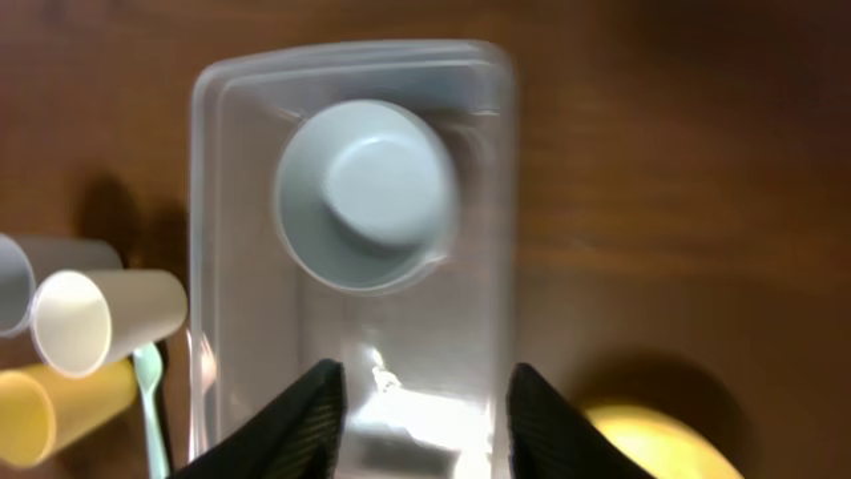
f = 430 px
1. Would the test x < width / 2 evaluate to true for the cup?
Yes.
2. One statement says the cup is right of the image centre; another says it is left. Which should be accepted, the first or the second?
The second.
